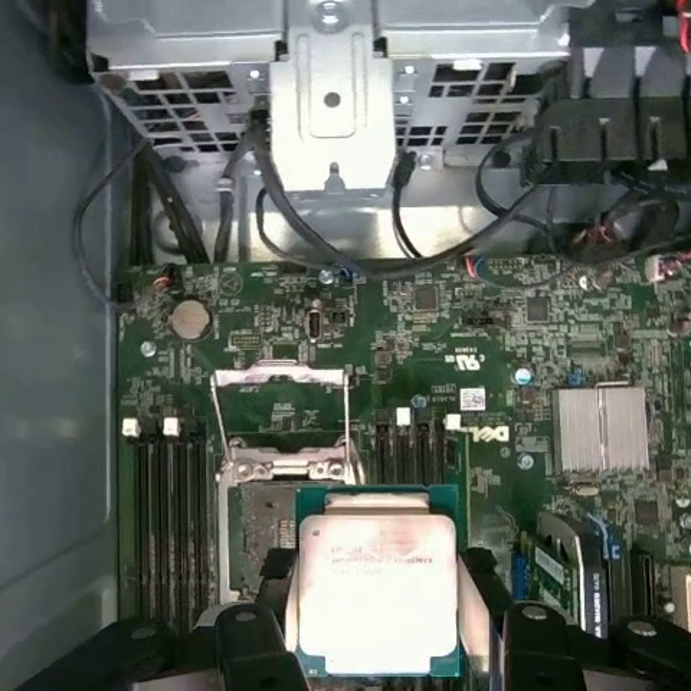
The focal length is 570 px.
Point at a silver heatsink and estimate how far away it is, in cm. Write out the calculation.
Pixel: (602, 423)
Opposite edges: (558, 431), (647, 427)
Span in the image = √((647 − 558)² + (431 − 427)²) = 89 px
Real span ≈ 4.5 cm
Depth = focal length × real span / span in the image = 570 × 4.5 / 89 = 28.8 cm
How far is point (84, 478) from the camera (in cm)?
26.4
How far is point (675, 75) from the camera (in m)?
0.23
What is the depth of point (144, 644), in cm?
10.0
